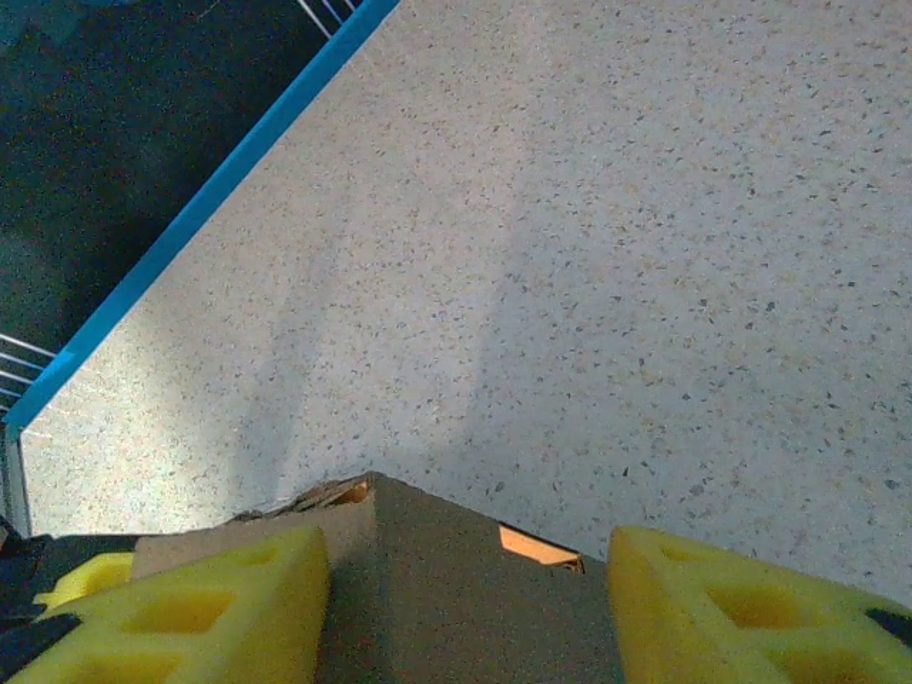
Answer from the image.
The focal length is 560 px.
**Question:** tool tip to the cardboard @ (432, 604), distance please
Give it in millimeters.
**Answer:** 11 mm

